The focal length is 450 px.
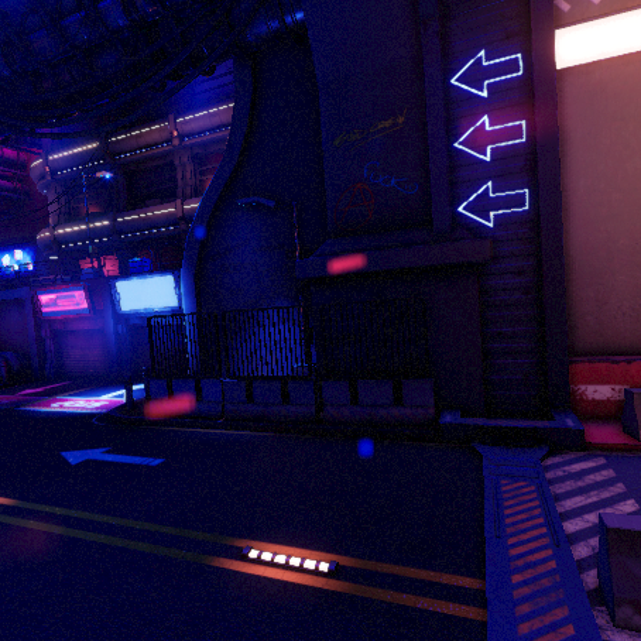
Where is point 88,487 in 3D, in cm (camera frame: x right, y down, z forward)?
(-430, 309, 788)

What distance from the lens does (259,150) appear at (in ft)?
50.6

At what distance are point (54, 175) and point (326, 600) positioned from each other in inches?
1232

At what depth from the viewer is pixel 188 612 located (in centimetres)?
457

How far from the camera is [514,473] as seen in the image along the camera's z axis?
7.72 m

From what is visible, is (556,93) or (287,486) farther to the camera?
(556,93)

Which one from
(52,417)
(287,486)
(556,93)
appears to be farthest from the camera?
(52,417)

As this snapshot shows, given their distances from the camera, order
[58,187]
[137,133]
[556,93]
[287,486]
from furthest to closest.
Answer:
[58,187] > [137,133] > [556,93] > [287,486]

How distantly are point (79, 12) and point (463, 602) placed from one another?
1587 cm

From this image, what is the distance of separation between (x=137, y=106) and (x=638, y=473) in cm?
2903

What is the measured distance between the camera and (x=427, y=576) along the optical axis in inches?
202

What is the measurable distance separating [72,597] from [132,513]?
2042 millimetres

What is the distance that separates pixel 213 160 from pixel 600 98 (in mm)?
19361

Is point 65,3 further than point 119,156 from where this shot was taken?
No

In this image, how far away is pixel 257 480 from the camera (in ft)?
26.1

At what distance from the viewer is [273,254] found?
51.0 feet

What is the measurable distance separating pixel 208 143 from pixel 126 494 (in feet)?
71.2

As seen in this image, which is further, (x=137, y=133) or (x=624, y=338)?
(x=137, y=133)

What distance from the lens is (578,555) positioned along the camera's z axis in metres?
5.52

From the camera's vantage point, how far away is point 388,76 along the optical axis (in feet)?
36.3

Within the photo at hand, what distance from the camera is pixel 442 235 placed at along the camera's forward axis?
1068cm

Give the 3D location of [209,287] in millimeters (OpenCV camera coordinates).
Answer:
(-4173, -1233, 16426)

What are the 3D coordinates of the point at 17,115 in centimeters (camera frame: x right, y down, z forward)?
(-1112, -753, 1547)
